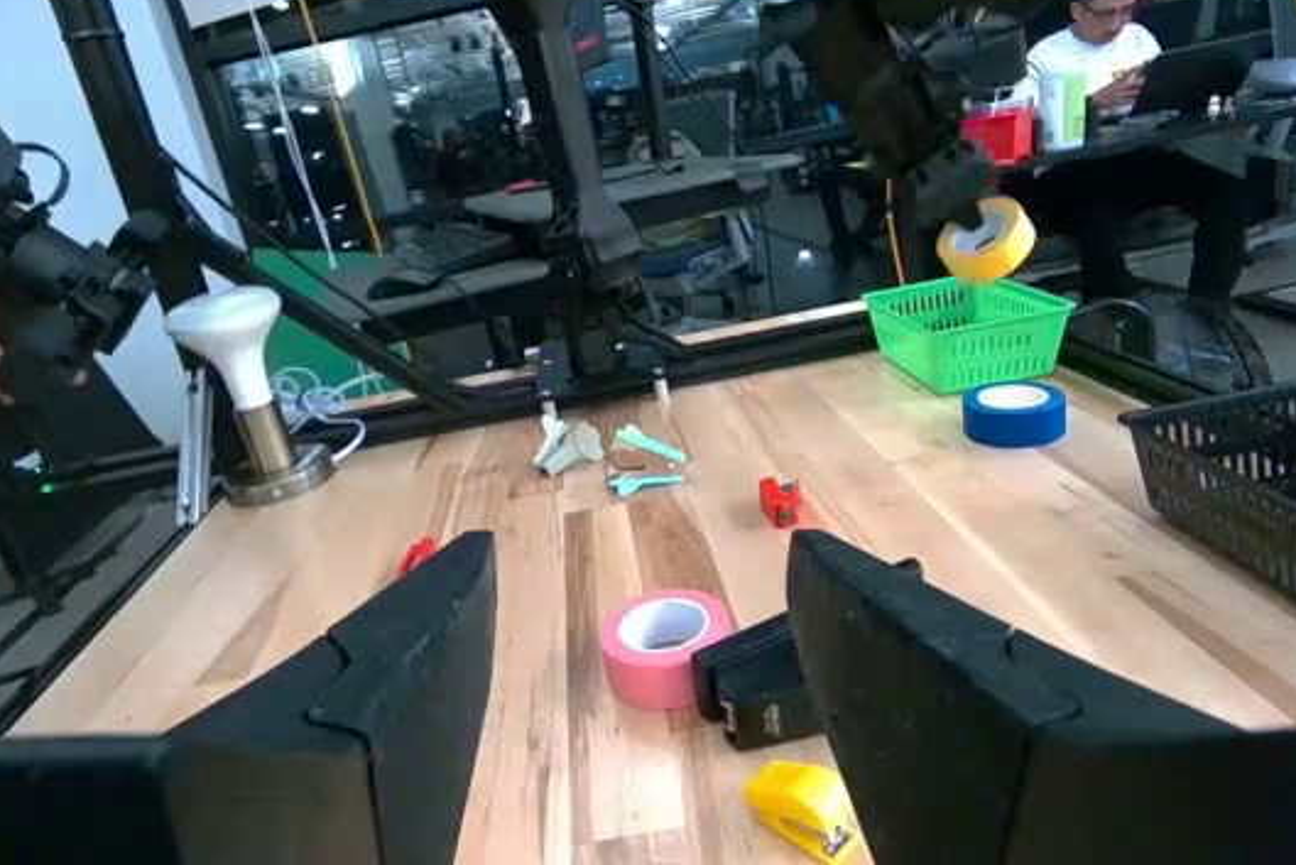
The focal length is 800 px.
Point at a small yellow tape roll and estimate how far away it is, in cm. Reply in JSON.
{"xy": [986, 253], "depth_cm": 55.9}
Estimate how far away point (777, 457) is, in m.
0.576
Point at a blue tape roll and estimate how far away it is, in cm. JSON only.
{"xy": [1013, 420], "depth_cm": 51.7}
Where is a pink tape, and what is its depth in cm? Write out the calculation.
Pixel: (674, 621)
Endpoints: (666, 591), (666, 709)
Span in the image = 709 - 591 = 118 px
Physical span ≈ 5.8 cm
Distance from the camera = focal length · physical span / span in the image = 800 · 5.8 / 118 = 39.3 cm
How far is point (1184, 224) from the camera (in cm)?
280.6
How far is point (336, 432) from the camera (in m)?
0.772
